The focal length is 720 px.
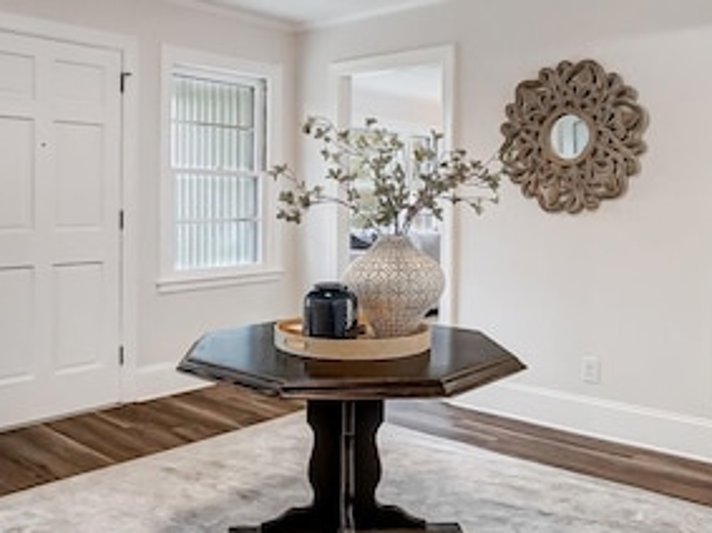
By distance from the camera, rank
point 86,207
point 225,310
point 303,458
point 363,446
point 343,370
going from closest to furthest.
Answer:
point 343,370, point 363,446, point 303,458, point 86,207, point 225,310

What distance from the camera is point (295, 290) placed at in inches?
202

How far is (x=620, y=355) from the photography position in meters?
3.62

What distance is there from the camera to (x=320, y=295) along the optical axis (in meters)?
2.26

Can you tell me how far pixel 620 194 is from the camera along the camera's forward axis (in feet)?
11.6

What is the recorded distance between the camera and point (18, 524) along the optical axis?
2657 millimetres

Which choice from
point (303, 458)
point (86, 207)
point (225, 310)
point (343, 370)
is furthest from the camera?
point (225, 310)

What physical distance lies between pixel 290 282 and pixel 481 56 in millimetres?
2082

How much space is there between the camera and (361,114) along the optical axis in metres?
8.55

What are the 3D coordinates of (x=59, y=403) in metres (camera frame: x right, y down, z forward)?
(-1.60, 0.73, 3.96)

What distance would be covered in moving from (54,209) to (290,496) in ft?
6.74

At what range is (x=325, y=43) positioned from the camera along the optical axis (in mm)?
4825

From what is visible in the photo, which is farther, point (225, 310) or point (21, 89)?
point (225, 310)

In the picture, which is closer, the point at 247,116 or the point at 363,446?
the point at 363,446

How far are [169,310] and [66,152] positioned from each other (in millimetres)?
1139

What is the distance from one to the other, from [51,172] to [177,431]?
1.52 m

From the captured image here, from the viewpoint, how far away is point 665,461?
11.0 feet

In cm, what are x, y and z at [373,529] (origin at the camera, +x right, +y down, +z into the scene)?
(6, 86, 246)

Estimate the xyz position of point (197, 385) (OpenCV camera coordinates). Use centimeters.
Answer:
(-100, 74, 459)

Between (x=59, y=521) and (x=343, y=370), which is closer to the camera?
(x=343, y=370)

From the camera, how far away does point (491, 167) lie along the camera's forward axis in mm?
4018

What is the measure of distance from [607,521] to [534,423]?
1.20m

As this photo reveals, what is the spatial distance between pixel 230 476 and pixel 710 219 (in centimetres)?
244
